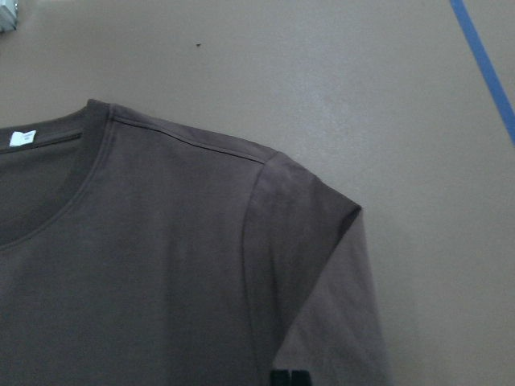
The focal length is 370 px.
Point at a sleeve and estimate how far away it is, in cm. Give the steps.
Position in the image: (311, 241)
Edges: (271, 275), (368, 265)
Apparent size = √((368 − 271)² + (275 − 265)²) = 98 px
True size ≈ 6.2 cm
Depth = focal length × true size / apparent size = 370 × 6.2 / 98 = 23.4 cm
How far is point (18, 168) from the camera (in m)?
0.284
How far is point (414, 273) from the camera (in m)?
0.234
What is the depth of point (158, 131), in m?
0.283
